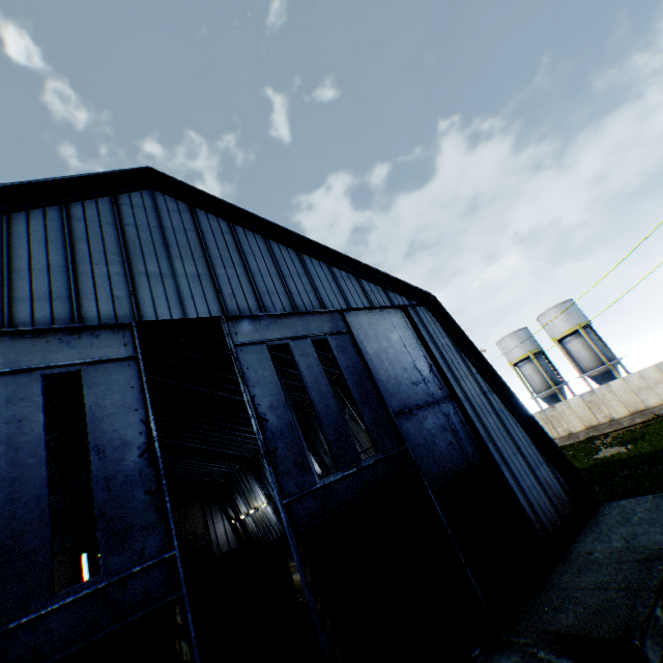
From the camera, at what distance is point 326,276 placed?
45.4ft

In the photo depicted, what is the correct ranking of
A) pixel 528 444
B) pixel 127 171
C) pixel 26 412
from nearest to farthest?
pixel 26 412 → pixel 127 171 → pixel 528 444

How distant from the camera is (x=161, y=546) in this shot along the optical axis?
21.4 ft

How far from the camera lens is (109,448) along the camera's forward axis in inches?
275

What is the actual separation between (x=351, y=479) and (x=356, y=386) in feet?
9.69

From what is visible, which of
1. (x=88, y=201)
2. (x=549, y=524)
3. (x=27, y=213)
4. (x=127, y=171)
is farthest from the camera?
(x=549, y=524)

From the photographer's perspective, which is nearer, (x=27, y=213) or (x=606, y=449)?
(x=27, y=213)

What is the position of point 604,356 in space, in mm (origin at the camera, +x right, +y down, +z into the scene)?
(27765, 2582, 33719)

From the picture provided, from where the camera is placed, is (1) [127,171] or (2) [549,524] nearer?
(1) [127,171]

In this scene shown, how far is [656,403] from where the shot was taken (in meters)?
26.4

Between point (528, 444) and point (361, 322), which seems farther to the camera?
point (528, 444)

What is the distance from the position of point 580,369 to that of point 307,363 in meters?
37.6

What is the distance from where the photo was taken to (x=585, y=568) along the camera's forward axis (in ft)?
32.2

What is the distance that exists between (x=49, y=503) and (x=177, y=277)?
644cm

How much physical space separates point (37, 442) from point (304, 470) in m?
5.67

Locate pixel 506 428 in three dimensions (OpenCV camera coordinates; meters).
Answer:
(7.36, 4.09, 13.98)

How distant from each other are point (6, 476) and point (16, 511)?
67cm

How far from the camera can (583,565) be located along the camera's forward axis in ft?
32.9

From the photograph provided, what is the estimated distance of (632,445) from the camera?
21703 millimetres

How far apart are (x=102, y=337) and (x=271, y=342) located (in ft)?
14.5

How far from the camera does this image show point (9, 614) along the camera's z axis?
5199 millimetres

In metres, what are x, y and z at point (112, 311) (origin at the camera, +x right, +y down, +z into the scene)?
(-5.77, -0.53, 8.73)

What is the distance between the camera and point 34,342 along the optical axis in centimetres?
737
